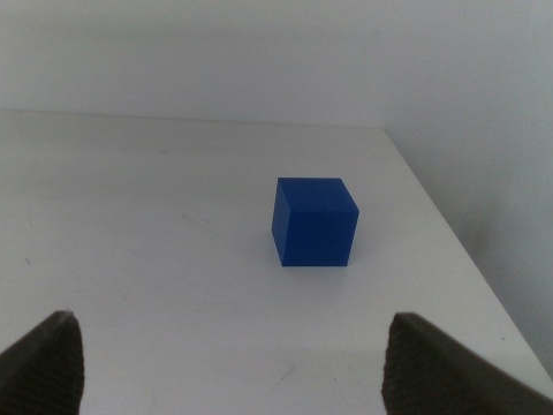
(1) Looking at the image, is the blue cube situated on the gripper's left or right?
A. left
B. right
Solution: B. right
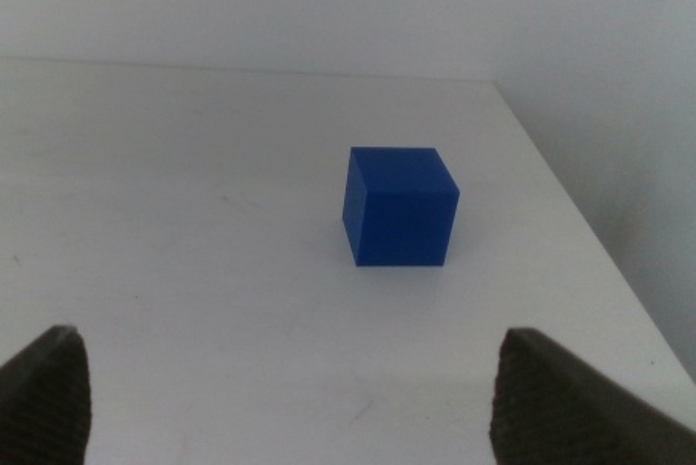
(2) Looking at the image, is the blue cube situated on the gripper's left or right?
A. left
B. right
Solution: B. right
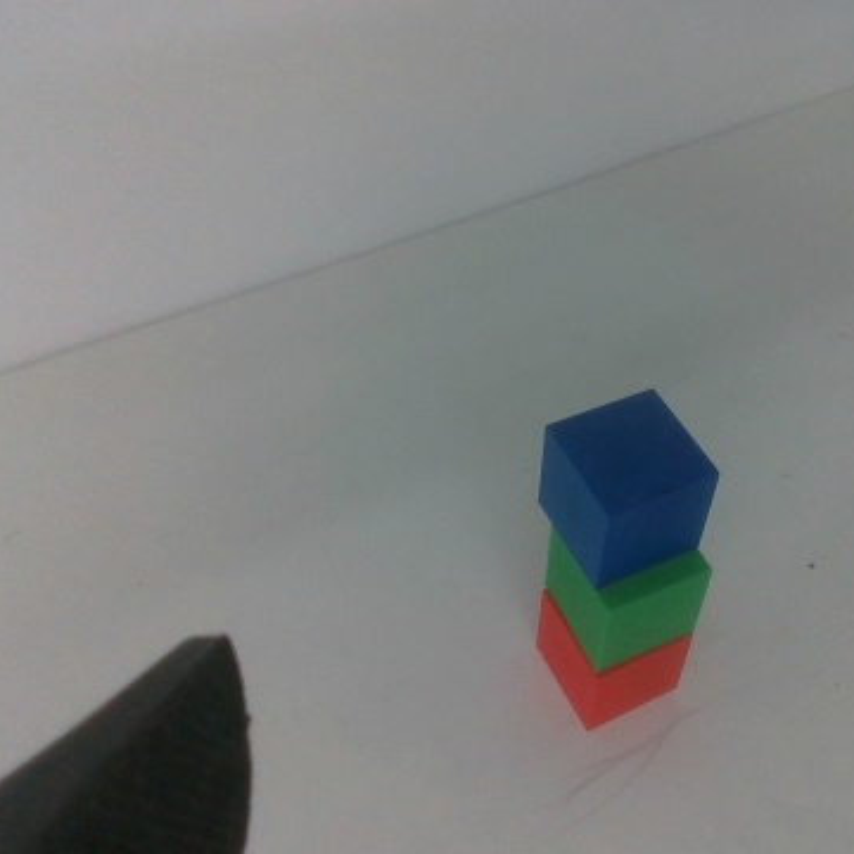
(3) Looking at the image, is the green cube near (634, 615) situated on the gripper's left or right?
A. right
B. left
Solution: A. right
